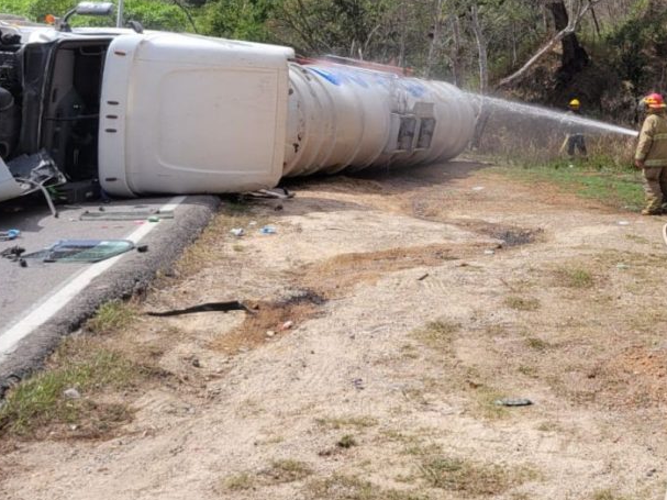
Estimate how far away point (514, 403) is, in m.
4.572
